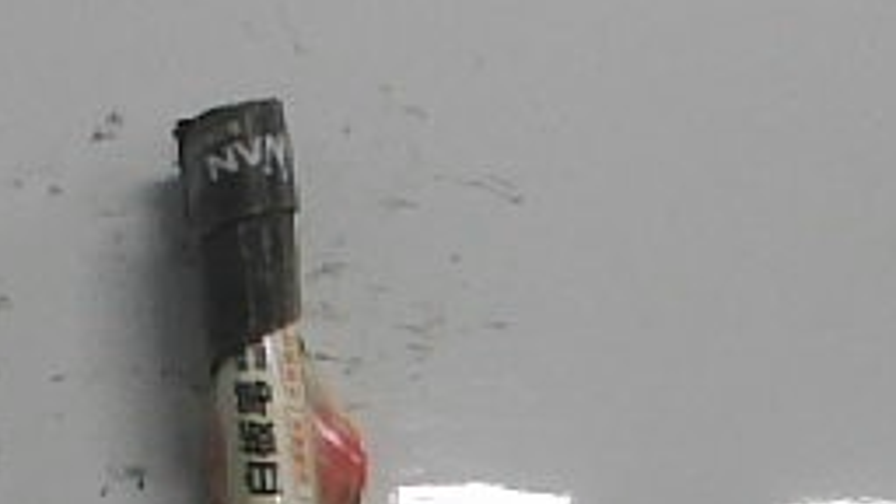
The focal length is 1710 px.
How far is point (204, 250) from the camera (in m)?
0.307
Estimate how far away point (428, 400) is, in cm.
32.8
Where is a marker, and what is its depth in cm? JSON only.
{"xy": [232, 152], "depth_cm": 30.5}
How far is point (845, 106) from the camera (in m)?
0.330
